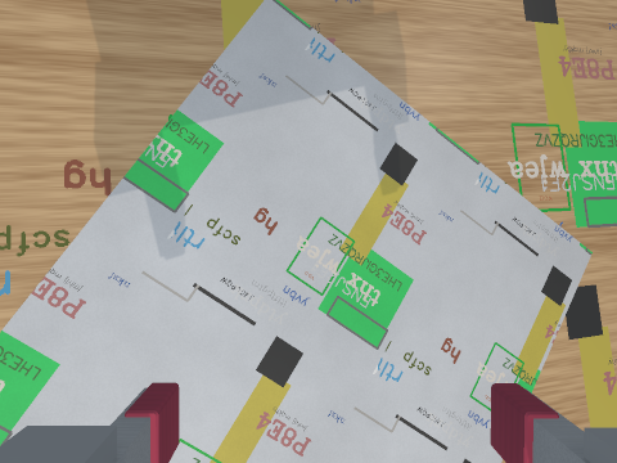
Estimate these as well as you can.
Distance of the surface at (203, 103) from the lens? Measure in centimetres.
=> About 17.5 centimetres
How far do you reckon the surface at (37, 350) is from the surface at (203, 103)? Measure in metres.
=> About 0.114 metres
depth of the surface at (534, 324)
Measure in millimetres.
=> About 212 millimetres
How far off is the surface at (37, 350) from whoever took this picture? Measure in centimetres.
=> About 14.8 centimetres
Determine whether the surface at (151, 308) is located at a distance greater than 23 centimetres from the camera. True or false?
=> False
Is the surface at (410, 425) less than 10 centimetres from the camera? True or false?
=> False
